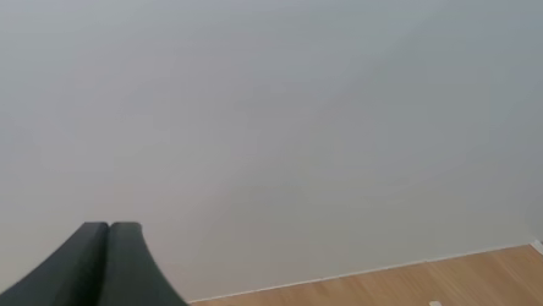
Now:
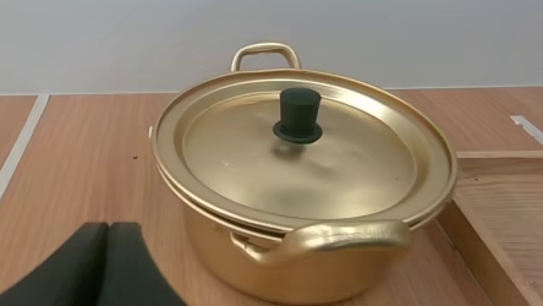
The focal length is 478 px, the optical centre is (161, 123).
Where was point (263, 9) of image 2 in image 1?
[219, 241]
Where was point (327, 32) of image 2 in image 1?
[274, 249]
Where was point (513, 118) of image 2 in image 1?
[431, 304]
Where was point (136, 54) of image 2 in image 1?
hidden
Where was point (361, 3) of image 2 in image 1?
[297, 226]
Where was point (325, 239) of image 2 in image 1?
out of view
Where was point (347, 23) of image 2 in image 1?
[289, 240]
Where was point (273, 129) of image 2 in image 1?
out of view
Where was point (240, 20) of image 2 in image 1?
[201, 251]
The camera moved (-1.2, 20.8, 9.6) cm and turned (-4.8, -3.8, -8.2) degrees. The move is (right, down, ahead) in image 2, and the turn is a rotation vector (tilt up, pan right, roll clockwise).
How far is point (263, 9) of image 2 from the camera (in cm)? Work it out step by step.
In image 1: (219, 241)
Lens distortion: small
Without the rotation = (219, 241) rotated by (4.8, 3.8, 8.2) degrees = (236, 209)
Disparity in y = 209 - 9 = 200 px
Pixels from centre = 209 - 123 = 86 px
Depth = (focal length * move down - pixels from centre * move ahead) / disparity = (478 * 20.8 - 86 * 9.6) / 200 = (9942.4 - 825.6) / 200 = 9116.8 / 200 = 45.6 cm
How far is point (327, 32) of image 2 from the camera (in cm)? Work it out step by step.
In image 1: (274, 249)
Lens distortion: small
Without the rotation = (274, 249) rotated by (4.8, 3.8, 8.2) degrees = (289, 226)
Disparity in y = 226 - 32 = 194 px
Pixels from centre = 226 - 123 = 103 px
Depth = (focal length * move down - pixels from centre * move ahead) / disparity = (478 * 20.8 - 103 * 9.6) / 194 = (9942.4 - 988.8) / 194 = 8953.6 / 194 = 46.2 cm
